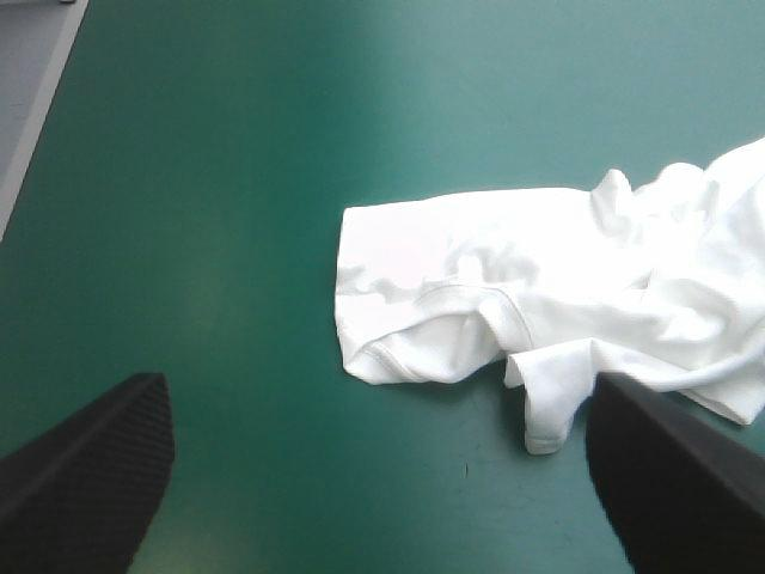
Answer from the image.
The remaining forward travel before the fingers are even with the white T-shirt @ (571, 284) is 10.8 inches.
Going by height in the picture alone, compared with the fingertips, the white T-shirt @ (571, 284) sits higher.
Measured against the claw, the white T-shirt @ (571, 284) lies right.
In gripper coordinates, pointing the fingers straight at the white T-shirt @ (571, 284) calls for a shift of 5.3 inches right and 3.6 inches down.
